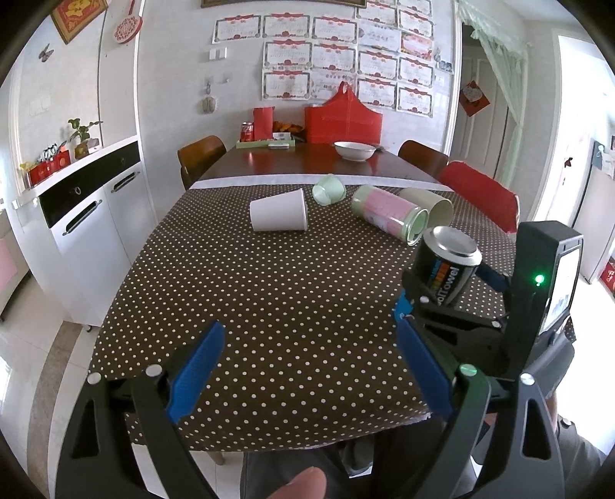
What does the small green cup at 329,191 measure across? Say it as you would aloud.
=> Sixty-nine millimetres.
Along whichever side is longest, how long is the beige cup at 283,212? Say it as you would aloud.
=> Ninety-one millimetres.
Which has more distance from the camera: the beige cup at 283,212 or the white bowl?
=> The white bowl.
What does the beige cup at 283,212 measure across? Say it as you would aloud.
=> Fifty-eight millimetres.
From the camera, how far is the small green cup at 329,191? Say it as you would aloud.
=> Four hundred seventy-two millimetres.
